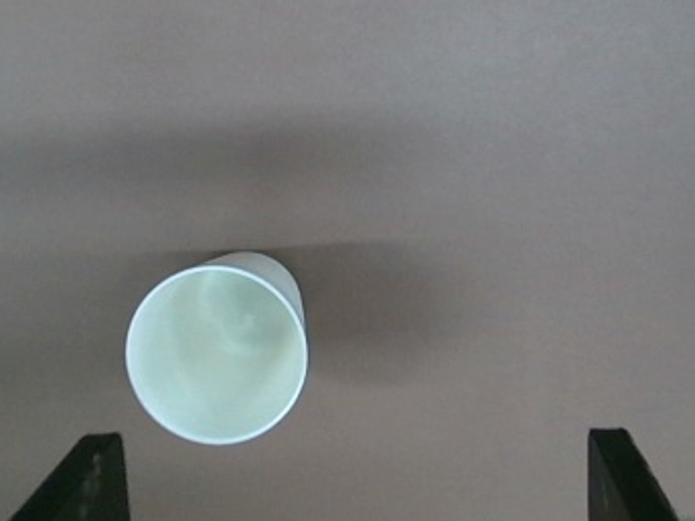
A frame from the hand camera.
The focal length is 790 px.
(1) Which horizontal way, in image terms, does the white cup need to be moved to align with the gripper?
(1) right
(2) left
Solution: 1
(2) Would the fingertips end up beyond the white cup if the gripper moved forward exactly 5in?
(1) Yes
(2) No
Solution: 2
